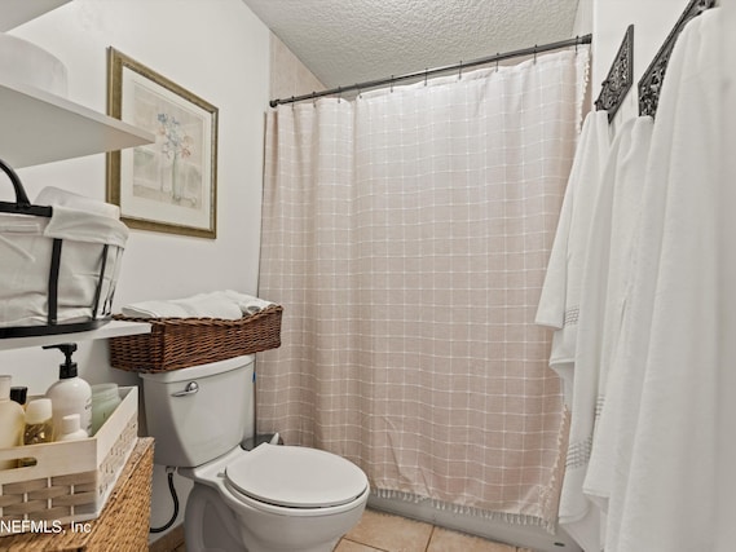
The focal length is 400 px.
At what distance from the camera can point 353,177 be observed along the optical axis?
1901 mm

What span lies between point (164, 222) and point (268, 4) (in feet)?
3.82

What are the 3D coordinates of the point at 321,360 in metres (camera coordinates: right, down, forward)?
(-0.22, 0.39, 1.88)

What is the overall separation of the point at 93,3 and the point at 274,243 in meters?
1.09

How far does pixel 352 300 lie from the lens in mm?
1874

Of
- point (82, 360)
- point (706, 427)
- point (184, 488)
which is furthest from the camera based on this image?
point (184, 488)

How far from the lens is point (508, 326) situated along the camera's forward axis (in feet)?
5.29

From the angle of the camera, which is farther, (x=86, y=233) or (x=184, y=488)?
(x=184, y=488)

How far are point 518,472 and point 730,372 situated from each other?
4.48 feet

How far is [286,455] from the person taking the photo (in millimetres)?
1438

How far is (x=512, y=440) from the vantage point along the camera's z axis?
62.9 inches

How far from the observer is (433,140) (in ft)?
5.71

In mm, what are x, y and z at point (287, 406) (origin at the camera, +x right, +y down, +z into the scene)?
(-388, 630, 1927)

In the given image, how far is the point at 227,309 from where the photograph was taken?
4.68 ft

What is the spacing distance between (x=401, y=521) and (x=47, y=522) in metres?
1.48

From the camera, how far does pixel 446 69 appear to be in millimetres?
1673

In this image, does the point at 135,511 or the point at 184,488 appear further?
the point at 184,488

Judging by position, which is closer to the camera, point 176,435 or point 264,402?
point 176,435

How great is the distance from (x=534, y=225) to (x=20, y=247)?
1.54 meters

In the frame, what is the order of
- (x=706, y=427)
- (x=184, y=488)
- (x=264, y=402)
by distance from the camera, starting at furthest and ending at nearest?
1. (x=264, y=402)
2. (x=184, y=488)
3. (x=706, y=427)

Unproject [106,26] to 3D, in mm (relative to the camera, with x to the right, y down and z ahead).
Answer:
(-830, -793, 1259)

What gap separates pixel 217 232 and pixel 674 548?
1711 millimetres

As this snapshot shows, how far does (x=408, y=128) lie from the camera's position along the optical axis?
1788 millimetres
